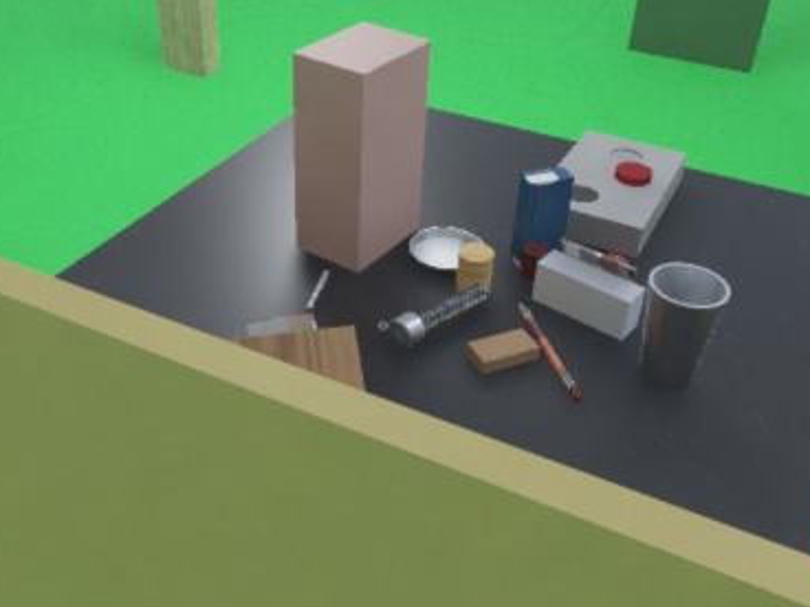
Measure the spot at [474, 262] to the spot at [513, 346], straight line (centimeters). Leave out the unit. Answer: 11
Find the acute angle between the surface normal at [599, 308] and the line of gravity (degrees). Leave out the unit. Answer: 90
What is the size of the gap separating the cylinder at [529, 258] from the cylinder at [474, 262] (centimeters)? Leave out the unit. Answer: 4
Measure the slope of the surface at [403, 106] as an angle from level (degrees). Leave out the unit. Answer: 90
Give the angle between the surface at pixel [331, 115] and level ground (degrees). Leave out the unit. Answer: 90
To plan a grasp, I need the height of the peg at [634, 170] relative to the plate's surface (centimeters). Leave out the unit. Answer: 1
